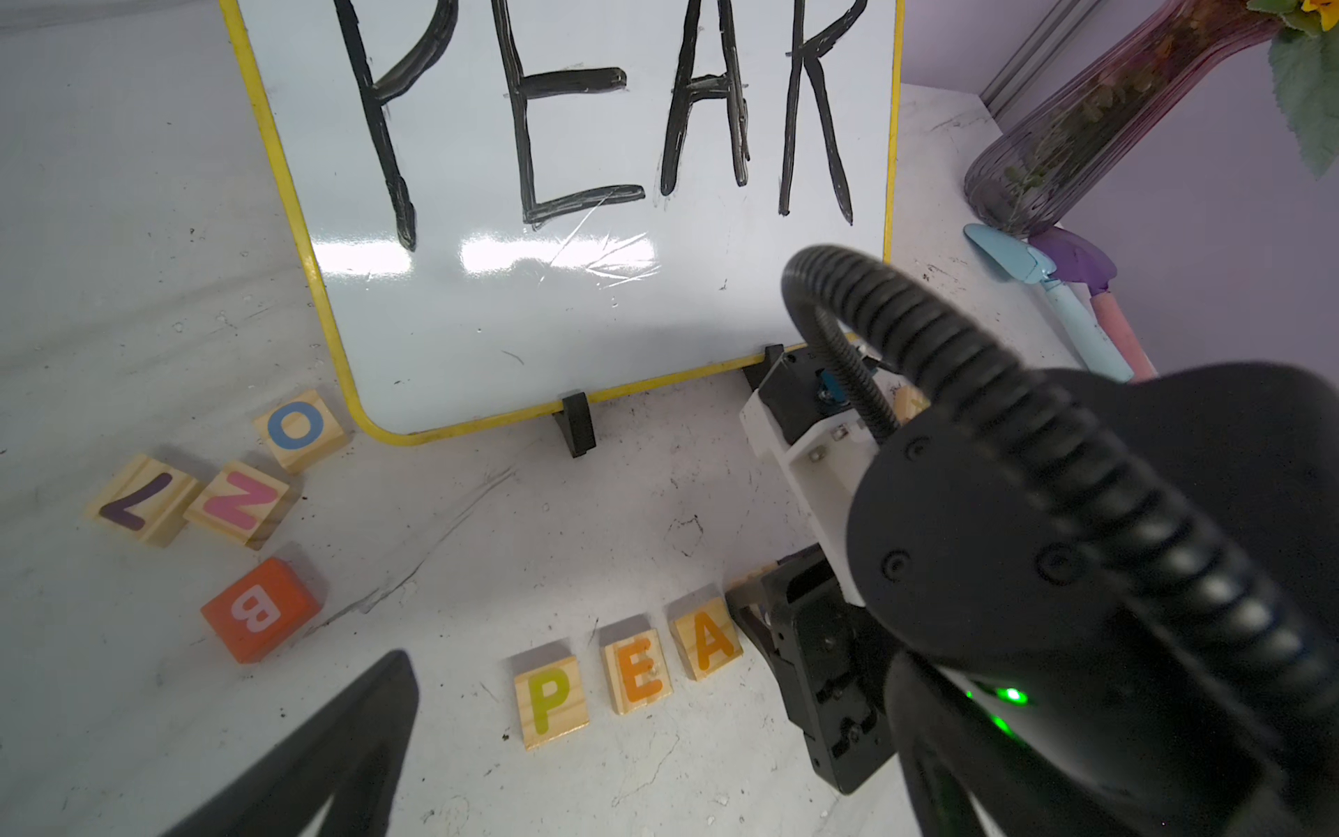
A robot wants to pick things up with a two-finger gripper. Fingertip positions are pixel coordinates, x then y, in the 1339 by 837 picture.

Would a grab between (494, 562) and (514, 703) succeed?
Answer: No

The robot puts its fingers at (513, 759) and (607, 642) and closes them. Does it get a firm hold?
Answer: No

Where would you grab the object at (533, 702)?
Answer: [[547, 637], [557, 765]]

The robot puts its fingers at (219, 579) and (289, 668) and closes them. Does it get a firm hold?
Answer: Yes

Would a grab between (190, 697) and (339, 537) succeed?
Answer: Yes

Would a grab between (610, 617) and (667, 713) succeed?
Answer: Yes

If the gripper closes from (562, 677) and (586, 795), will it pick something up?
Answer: No

